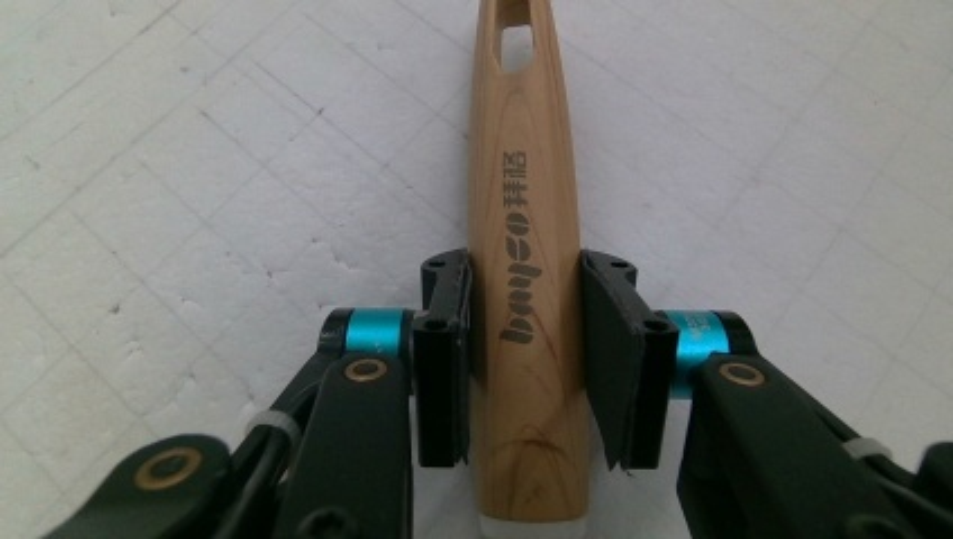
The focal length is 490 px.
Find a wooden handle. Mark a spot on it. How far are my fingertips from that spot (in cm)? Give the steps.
Where the fingertips would meet: at (518, 301), depth: about 11.4 cm
Wooden handle: at (531, 412), depth: about 8.1 cm
Forward = object depth - fingertip depth = 8.1 - 11.4 = -3.3 cm
Right of the fingertips: about 0.0 cm
Down from the fingertips: about 1.6 cm
Distance = sqrt(forward^2 + right^2 + down^2) = sqrt((-3.3)^2 + 0.0^2 + 1.6^2) = 3.7 cm
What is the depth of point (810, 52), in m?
0.13
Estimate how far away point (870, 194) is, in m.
0.12
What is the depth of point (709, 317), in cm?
7.6
